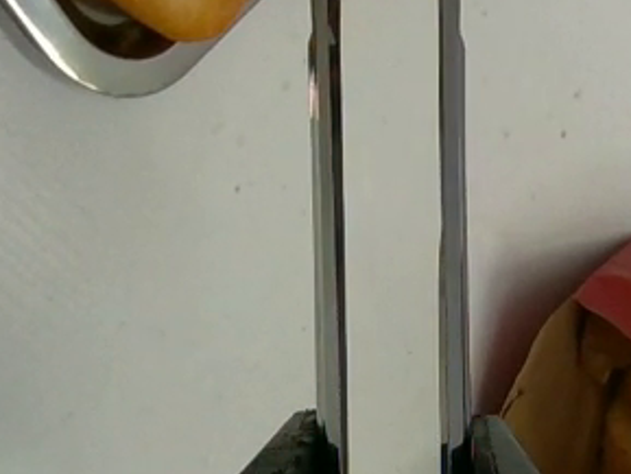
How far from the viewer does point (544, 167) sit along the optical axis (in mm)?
517

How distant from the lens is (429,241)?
0.44 meters

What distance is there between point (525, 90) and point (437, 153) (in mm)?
89

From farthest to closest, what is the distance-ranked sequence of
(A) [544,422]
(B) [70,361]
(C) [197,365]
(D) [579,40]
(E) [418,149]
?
(A) [544,422]
(D) [579,40]
(E) [418,149]
(C) [197,365]
(B) [70,361]

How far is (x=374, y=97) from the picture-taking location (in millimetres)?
384

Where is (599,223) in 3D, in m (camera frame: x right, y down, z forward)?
(0.208, -0.010, 0.602)

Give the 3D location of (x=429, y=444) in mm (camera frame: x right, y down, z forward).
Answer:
(66, 121, 489)

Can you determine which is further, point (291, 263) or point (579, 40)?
point (579, 40)

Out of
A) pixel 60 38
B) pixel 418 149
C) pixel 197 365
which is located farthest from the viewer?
pixel 418 149

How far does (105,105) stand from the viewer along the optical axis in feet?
0.95

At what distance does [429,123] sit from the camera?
0.42 metres

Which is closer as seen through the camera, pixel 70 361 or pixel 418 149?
pixel 70 361

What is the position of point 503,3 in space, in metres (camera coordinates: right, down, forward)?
(0.099, -0.123, 0.443)

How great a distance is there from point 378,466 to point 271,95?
217mm

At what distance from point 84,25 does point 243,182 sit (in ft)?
0.29

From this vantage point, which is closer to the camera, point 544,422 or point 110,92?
point 110,92

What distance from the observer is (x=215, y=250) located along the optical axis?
1.097 feet

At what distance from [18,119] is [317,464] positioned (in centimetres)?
18.3

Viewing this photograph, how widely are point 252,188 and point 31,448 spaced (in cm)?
12.2

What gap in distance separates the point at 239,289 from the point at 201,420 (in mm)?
55

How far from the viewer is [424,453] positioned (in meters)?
0.49

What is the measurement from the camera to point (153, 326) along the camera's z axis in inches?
12.63

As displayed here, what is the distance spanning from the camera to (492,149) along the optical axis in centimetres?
46.7
